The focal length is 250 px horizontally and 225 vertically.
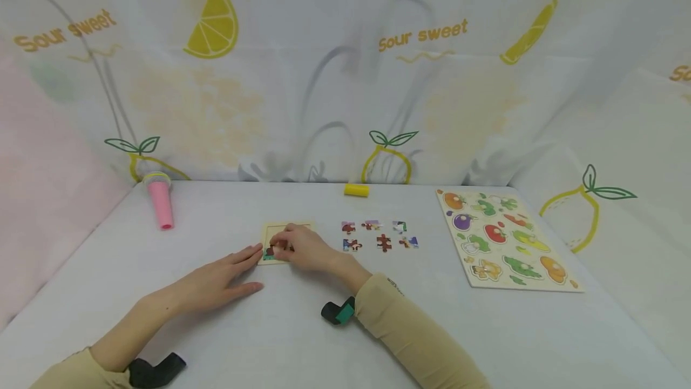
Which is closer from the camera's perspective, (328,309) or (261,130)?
(328,309)

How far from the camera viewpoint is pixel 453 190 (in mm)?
665

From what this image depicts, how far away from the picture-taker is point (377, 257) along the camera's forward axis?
0.498 m

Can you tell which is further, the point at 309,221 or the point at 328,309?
the point at 309,221

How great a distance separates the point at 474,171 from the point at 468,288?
35.7 centimetres

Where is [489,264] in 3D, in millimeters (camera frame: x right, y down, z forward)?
(267, 150, 492)

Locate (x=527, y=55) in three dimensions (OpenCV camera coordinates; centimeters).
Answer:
(32.9, -28.9, 47.6)

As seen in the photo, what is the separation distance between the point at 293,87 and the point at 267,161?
20.2cm

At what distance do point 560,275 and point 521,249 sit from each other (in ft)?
0.254

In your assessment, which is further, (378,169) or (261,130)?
(378,169)

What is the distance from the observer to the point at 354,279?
38.7 cm

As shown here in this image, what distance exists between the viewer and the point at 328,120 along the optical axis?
551 mm

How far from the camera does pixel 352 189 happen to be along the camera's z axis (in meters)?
0.612

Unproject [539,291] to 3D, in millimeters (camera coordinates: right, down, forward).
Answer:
(340, 194, 461)

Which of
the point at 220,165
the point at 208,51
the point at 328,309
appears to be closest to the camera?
the point at 328,309

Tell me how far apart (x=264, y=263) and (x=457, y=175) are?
1.741ft

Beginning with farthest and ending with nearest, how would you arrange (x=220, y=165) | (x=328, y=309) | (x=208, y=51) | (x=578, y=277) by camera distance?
(x=220, y=165) → (x=578, y=277) → (x=208, y=51) → (x=328, y=309)

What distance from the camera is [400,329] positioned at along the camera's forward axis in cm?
33.7

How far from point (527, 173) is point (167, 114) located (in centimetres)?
83.0

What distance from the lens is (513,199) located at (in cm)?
64.0

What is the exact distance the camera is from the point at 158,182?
54.3 centimetres

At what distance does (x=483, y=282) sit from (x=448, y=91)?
41.5 cm

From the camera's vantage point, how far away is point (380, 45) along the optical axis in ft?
1.490
